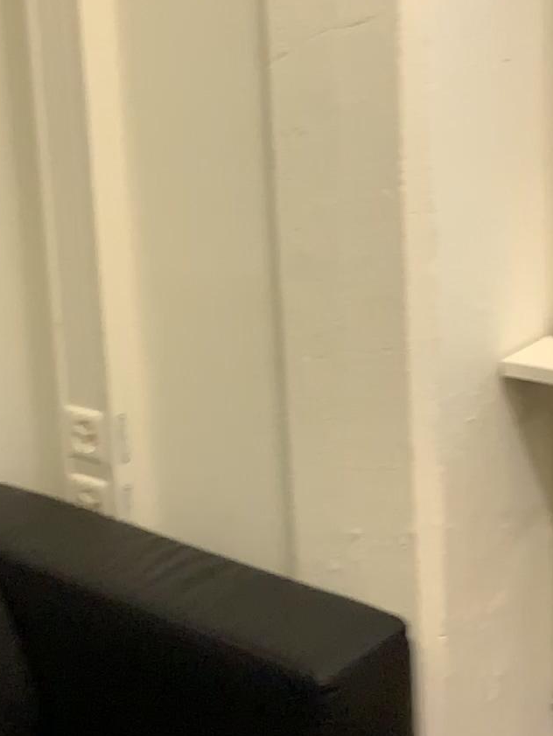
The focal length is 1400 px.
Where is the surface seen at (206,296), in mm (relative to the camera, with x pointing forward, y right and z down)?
(2146, -109, -109)

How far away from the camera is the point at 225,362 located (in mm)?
2157

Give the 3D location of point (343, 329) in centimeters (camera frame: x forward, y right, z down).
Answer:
(195, 9, -5)

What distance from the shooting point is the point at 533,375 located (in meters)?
2.02

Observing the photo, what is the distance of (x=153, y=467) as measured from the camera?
2306mm

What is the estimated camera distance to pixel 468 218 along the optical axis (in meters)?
1.86

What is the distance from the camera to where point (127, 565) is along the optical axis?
201 centimetres

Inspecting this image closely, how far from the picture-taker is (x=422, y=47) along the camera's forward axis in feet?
5.81

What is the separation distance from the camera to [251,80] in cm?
198

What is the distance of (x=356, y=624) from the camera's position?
1824 mm

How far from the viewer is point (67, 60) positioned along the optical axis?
209 centimetres
